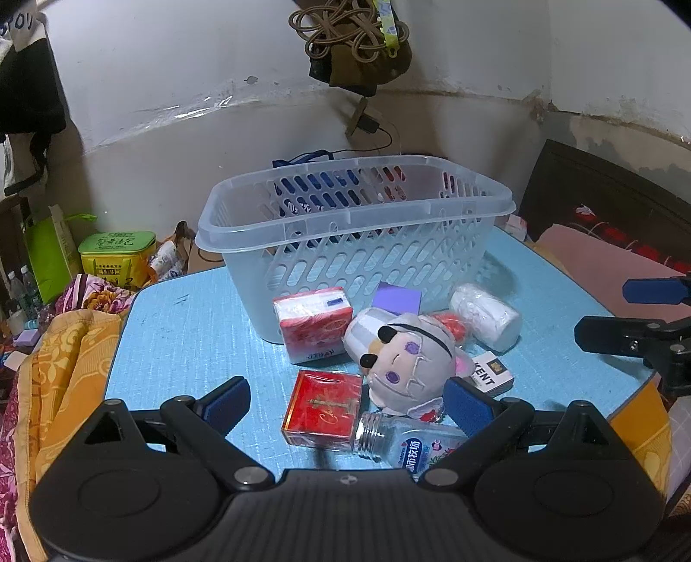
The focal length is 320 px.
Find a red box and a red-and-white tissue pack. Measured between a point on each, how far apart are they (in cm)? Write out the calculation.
Red box: pixel (324, 409), depth ≈ 21.5 cm
Red-and-white tissue pack: pixel (312, 324), depth ≈ 23.2 cm
Offset across the image ≈ 5.8 cm
Depth offset = 23.2 - 21.5 = 1.7 cm
Distance = √(offset across the image² + depth offset²) = √(5.8² + 1.7²) = 6.0 cm
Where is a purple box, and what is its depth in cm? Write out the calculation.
Location: (397, 298)
Opposite edges: (375, 295), (419, 306)
Span in the image = √((419 - 375)² + (306 - 295)²) = 45 px
True span ≈ 3.8 cm
Distance = focal length × true span / span in the image = 320 × 3.8 / 45 = 27.0 cm
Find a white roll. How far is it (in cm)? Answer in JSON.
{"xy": [483, 315], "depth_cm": 26.9}
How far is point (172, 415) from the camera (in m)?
0.083
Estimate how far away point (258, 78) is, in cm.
77.7
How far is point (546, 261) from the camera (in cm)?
41.0
